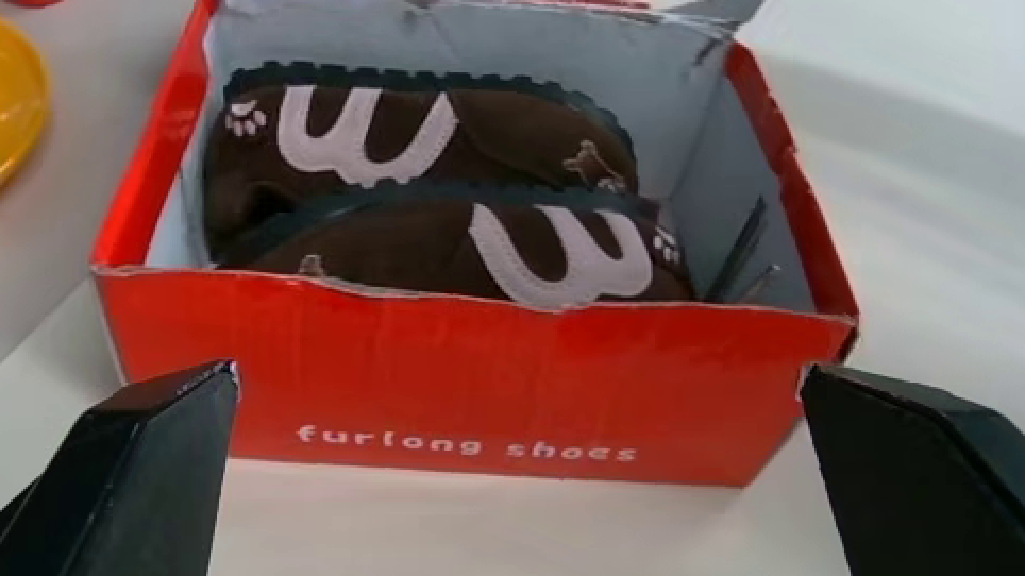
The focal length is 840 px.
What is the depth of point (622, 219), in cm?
27.4
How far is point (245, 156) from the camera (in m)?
0.296
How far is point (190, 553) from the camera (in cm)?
8.4
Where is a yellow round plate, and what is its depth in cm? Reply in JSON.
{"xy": [1, 88], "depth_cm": 37.6}
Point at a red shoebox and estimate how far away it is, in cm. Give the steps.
Location: (658, 392)
Opposite edges: (103, 231), (826, 228)
Span in pixels = √((826 - 103)² + (231 - 228)²) = 723 px
Actual span ≈ 20.7 cm
Distance from the camera = focal length × actual span / span in pixels = 840 × 20.7 / 723 = 24.0 cm
